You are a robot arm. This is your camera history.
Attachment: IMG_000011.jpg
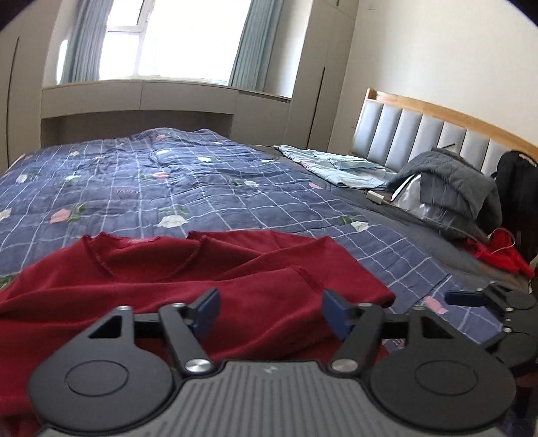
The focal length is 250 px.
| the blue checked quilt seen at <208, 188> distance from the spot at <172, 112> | 138 cm |
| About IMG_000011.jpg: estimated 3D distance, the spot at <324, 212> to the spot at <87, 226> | 42 cm |
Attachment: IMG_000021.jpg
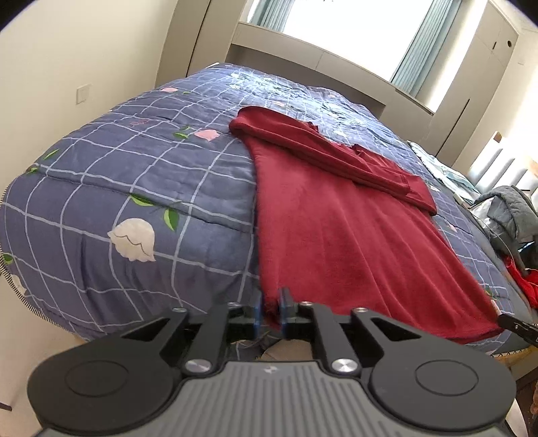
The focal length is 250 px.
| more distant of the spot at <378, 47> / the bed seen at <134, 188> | the spot at <378, 47> |
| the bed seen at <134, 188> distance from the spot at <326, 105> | 108 cm |
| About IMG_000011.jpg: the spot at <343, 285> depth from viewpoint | 24 cm |
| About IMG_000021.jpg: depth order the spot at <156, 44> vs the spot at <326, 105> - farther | the spot at <156, 44> |
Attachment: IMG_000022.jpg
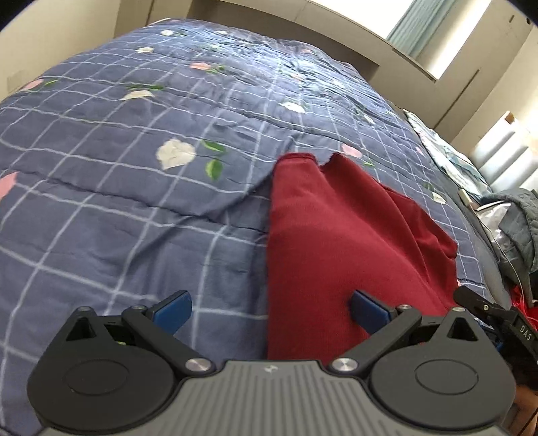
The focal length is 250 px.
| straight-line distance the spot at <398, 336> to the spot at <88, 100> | 41 cm |
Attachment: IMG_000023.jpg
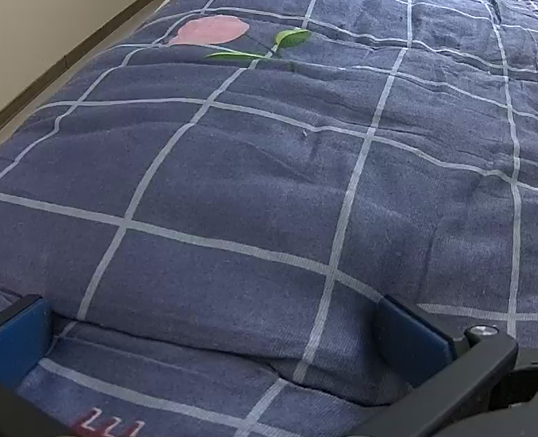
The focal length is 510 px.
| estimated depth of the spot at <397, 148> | 20 cm |
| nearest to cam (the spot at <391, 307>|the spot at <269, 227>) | the spot at <391, 307> |
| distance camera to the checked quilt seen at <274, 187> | 17 cm |
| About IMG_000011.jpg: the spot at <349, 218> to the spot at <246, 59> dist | 207 cm |
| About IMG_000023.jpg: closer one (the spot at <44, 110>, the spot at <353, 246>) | the spot at <353, 246> |
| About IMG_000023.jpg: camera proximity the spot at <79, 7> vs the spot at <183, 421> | the spot at <183, 421> |
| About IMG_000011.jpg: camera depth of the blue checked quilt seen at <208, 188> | 49 cm |
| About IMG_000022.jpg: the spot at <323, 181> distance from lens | 23 cm |
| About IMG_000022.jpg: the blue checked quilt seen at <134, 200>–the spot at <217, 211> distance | 8 cm |
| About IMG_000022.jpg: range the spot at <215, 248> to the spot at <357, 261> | 11 cm |
